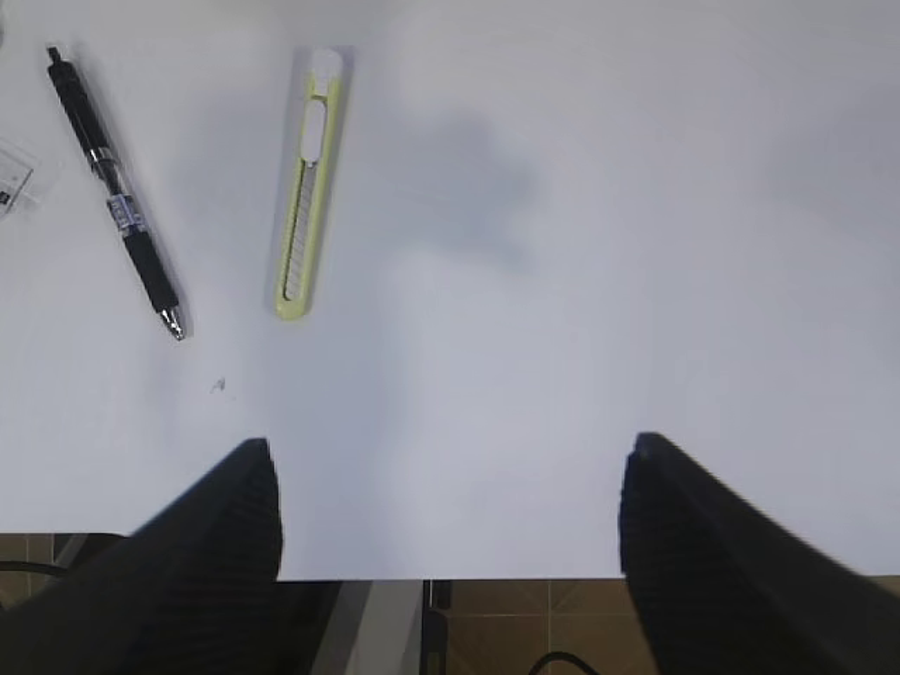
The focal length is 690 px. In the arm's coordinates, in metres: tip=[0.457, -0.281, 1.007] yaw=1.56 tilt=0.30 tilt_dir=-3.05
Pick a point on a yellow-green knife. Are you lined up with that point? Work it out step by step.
Yellow-green knife: at (307, 180)
Spot straight below the gripper: (451, 305)
Error right in the image ~ -0.068 m
Error up in the image ~ 0.059 m
Image right, in the arm's axes = (cos(yaw), sin(yaw)) = (cos(1.56), sin(1.56)) = (0.011, 1.000)
Image up, in the arm's axes = (-sin(yaw), cos(yaw)) = (-1.000, 0.011)
Move = error right * image right + error up * image up = -0.068 * (0.011, 1.000) + 0.059 * (-1.000, 0.011) = (-0.060, -0.067) m
Goal = tip + move = (0.457, -0.281) + (-0.060, -0.067) = (0.397, -0.348) m
Length of the move = sqrt((-0.060)**2 + (-0.067)**2) = 0.090 m
Lined up (within 0.02 m)? 0.090 >= 0.02, so no
